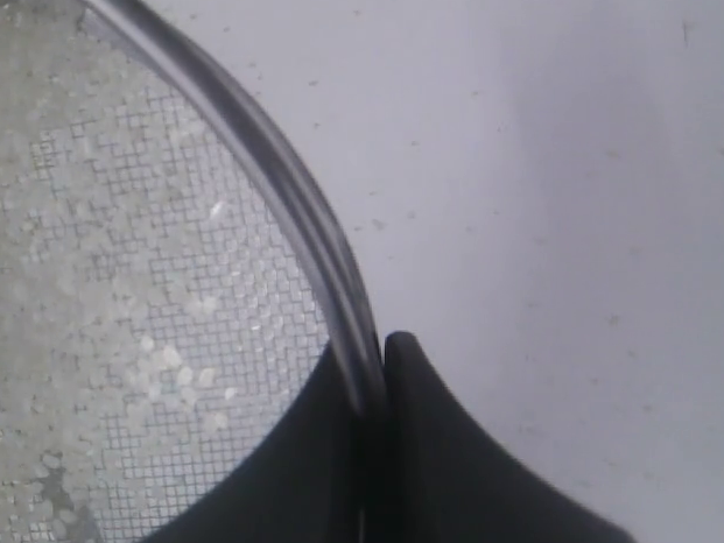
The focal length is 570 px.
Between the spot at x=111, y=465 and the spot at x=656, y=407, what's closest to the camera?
The spot at x=111, y=465.

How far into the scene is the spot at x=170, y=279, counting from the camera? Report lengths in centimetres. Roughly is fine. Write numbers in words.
Thirteen centimetres.

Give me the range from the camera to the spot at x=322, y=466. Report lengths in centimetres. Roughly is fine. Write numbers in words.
Nine centimetres.

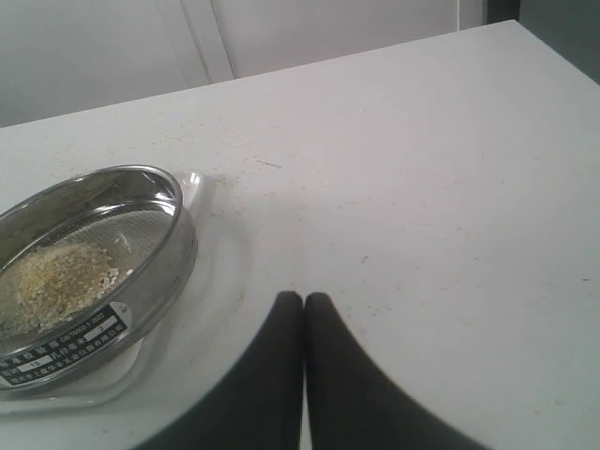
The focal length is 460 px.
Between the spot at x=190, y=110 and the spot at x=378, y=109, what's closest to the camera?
The spot at x=378, y=109.

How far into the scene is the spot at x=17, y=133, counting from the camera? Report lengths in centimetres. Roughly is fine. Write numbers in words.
Sixty-eight centimetres.

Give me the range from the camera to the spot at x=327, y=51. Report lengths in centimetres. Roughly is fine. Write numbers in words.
Seventy-five centimetres.

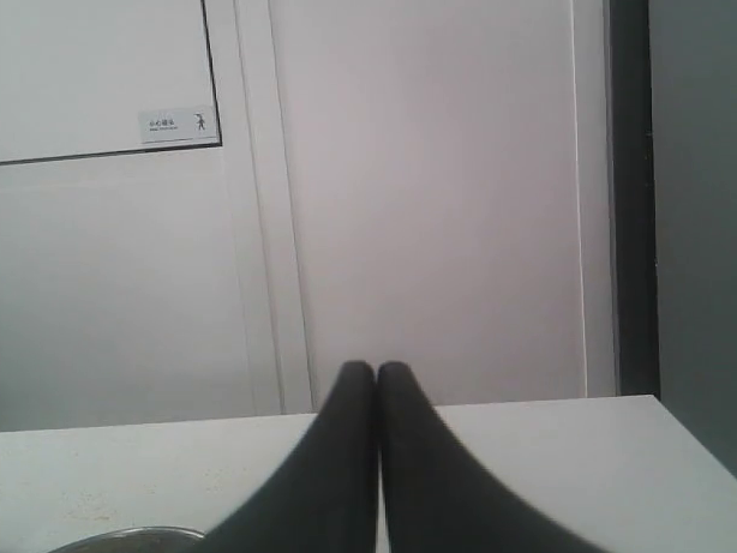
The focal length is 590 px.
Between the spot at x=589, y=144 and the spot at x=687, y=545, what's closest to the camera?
The spot at x=687, y=545.

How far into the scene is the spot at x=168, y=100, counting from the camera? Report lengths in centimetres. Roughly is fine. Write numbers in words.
Ninety centimetres.

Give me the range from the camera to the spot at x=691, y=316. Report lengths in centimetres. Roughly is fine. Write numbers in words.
Seventy-five centimetres.

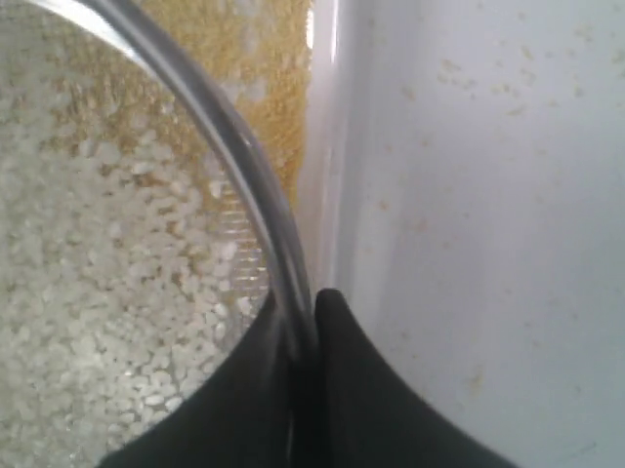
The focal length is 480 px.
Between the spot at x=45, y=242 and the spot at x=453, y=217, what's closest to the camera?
The spot at x=45, y=242.

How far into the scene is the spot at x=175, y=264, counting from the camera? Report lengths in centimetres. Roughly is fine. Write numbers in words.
Fourteen centimetres.

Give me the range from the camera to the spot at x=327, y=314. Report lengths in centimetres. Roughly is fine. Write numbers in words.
Ten centimetres.

